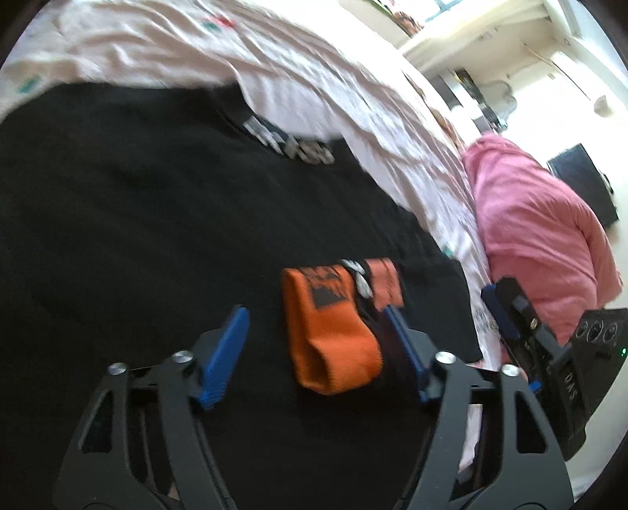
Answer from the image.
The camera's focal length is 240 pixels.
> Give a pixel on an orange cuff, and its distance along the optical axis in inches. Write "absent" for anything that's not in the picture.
(x=329, y=334), 5.9 inches
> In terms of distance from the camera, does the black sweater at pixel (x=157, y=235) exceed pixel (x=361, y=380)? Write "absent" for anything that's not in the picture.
No.
